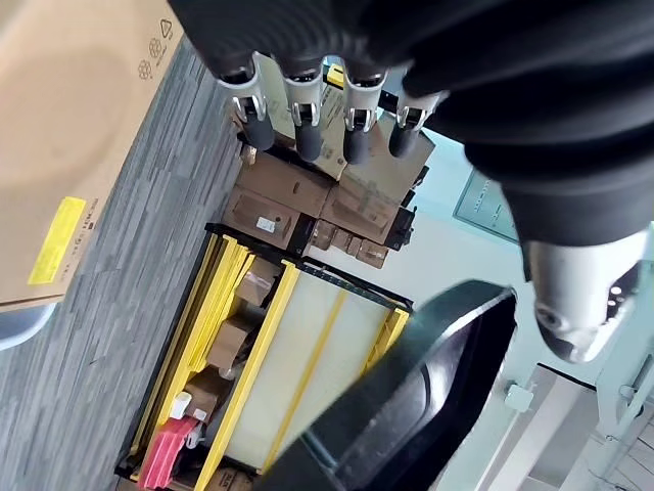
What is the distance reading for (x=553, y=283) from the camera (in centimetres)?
10.5

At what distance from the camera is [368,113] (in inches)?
5.96

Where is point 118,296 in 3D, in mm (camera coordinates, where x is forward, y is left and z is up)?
(1358, 935, -138)

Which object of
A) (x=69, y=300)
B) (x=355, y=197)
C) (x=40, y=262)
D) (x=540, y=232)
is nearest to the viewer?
(x=540, y=232)

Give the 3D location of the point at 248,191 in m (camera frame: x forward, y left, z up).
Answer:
(1.888, 0.517, 0.434)

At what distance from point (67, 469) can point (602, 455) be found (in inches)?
123.36

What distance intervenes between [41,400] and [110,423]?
27.90 inches

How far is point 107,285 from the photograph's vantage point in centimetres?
126.9

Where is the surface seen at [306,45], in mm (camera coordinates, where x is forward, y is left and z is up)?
(70, 6, 49)

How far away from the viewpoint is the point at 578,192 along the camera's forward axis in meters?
0.063

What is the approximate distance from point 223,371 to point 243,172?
4.101ft

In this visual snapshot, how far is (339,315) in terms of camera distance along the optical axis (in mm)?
2254

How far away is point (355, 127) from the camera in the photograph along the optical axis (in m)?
0.166

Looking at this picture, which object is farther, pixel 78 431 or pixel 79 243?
pixel 78 431

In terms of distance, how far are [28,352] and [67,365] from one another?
0.239 m

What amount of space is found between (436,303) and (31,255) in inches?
16.97

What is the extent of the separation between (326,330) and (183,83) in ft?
5.493

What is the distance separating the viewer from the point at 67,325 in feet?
3.783

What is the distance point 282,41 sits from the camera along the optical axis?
7.2 centimetres

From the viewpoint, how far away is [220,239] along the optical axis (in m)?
1.865

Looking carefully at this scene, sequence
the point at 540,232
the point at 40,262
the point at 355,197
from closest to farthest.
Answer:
the point at 540,232 < the point at 40,262 < the point at 355,197

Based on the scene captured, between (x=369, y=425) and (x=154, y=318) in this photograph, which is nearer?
(x=369, y=425)

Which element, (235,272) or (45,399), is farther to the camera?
(235,272)
